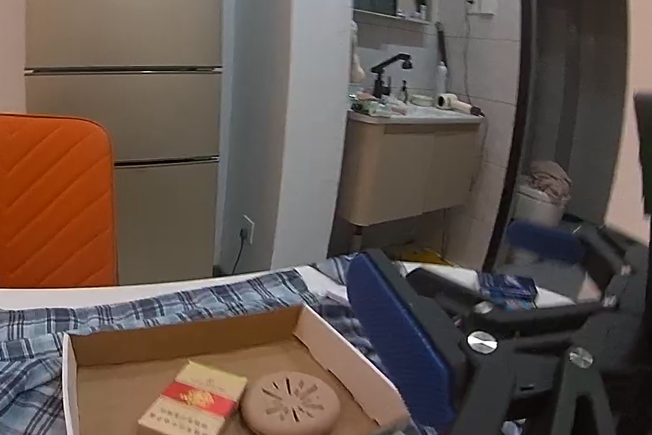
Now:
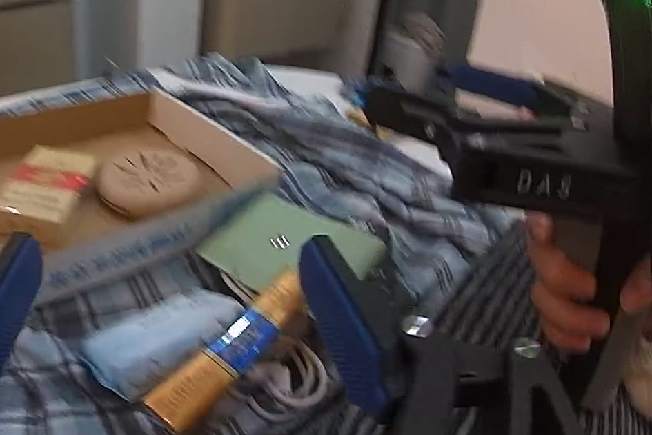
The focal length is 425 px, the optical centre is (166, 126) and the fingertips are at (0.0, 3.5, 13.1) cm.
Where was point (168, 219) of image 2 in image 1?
out of view
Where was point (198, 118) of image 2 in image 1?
[345, 345]
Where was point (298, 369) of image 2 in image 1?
out of view
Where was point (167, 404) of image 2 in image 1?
out of view
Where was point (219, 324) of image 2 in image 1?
out of view
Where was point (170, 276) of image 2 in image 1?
out of view
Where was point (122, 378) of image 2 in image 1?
out of view
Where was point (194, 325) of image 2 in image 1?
out of view
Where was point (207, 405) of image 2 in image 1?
out of view
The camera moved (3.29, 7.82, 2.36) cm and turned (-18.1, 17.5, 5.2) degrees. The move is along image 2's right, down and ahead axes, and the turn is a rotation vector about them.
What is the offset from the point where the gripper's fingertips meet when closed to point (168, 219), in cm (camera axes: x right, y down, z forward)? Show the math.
Match in image 1: out of view, so can't triangulate
Estimated depth ≈ 24.9 cm
Right of the camera = (x − centre x) × depth ÷ focal length = (168 − 166) × 24.9 ÷ 425 = 0.1 cm
Down from the camera = (y − centre y) × depth ÷ focal length = (219 − 126) × 24.9 ÷ 425 = 5.4 cm
Offset = (right, down, depth) − fingertips = (0.1, 5.4, 24.9) − (0.0, 3.5, 13.1) = (0.1, 1.9, 11.8) cm
Between the fingers? no
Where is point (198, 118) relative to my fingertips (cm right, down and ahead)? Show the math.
Match in image 1: (345, 345)
Lens distortion: too large to triangulate
Estimated depth ≈ 37.3 cm
Right of the camera = (x − centre x) × depth ÷ focal length = (198 − 166) × 37.3 ÷ 425 = 2.8 cm
Down from the camera = (y − centre y) × depth ÷ focal length = (118 − 126) × 37.3 ÷ 425 = -0.7 cm
Offset = (right, down, depth) − fingertips = (2.8, -0.7, 37.3) − (0.0, 3.5, 13.1) = (2.8, -4.2, 24.2) cm
Between the fingers? no
